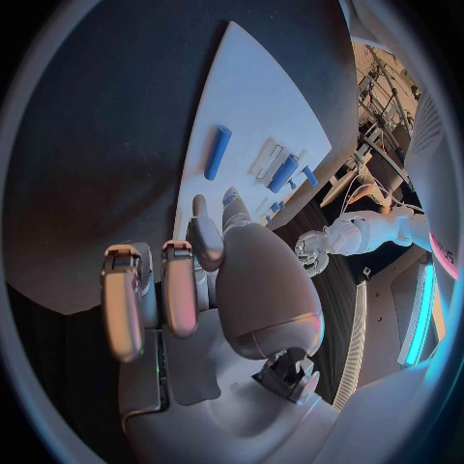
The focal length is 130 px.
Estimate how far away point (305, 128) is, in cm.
17.0
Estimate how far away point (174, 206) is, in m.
0.169
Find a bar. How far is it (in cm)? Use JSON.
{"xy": [217, 151], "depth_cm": 11.7}
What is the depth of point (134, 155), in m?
0.091
